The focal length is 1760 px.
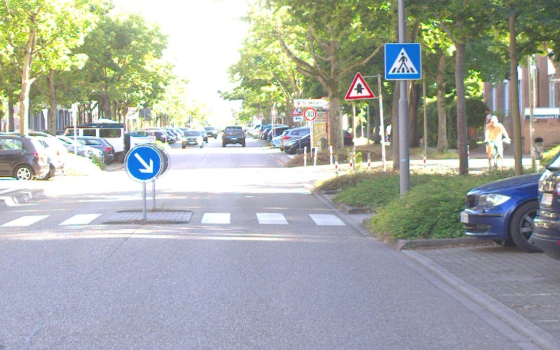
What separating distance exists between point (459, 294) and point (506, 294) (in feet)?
2.27

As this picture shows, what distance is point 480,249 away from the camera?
75.1 ft

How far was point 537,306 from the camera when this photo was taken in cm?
1520

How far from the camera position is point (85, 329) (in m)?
13.5

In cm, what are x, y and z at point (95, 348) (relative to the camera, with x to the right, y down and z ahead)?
(-129, 121, 1234)

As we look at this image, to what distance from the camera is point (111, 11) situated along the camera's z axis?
73744mm

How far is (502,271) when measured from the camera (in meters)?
19.0

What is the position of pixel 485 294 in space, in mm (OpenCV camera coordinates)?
(1906, 1104, 16470)

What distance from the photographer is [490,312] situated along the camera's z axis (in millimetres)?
15209

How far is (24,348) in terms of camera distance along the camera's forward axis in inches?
486

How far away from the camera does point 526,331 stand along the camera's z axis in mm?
13757

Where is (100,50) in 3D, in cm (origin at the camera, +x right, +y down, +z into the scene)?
(-788, -545, 7708)

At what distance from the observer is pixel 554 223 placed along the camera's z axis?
17333mm
